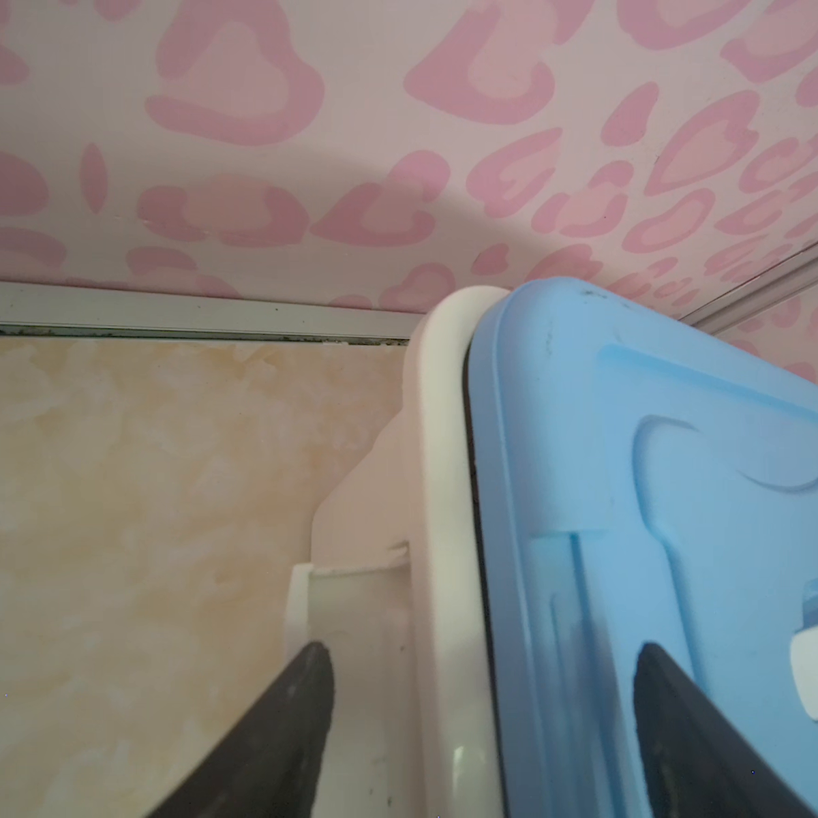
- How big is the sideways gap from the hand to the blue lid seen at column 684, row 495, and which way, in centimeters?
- 6.4 centimeters right
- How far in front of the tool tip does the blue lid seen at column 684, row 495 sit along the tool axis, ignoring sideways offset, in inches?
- 2.0 inches
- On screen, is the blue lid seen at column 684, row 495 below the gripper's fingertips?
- no
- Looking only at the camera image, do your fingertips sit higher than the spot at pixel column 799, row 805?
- yes
